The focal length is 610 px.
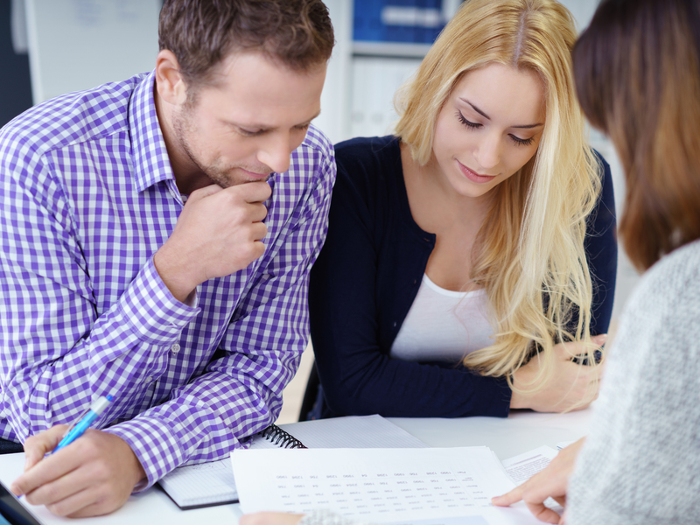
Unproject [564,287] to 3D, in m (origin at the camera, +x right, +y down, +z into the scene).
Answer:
(0.44, 0.05, 1.25)

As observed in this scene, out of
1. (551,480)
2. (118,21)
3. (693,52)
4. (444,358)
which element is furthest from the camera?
(118,21)

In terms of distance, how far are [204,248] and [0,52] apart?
2.46 meters

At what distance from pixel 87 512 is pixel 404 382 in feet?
1.92

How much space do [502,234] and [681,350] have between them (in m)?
0.81

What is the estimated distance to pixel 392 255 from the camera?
124 centimetres

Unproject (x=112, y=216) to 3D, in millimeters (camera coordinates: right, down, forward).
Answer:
(-367, -71, 943)

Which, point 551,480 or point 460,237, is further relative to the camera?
point 460,237

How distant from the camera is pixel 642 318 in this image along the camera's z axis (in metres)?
0.53

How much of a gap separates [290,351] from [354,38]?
7.09 ft

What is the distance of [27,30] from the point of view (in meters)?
2.73

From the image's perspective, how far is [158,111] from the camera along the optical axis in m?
1.00

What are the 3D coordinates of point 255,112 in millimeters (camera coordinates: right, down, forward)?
(-132, -208, 847)

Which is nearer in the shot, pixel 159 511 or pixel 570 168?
pixel 159 511

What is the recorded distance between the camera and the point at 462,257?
1322 mm

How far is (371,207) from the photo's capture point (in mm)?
1226

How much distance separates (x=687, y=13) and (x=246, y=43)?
0.53 metres

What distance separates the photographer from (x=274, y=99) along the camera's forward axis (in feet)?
2.77

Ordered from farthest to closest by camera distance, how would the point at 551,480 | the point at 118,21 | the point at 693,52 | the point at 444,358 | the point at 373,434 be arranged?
the point at 118,21, the point at 444,358, the point at 373,434, the point at 551,480, the point at 693,52

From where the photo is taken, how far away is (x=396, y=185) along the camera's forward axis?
126 cm

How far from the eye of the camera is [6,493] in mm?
734

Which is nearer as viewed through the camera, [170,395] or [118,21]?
[170,395]
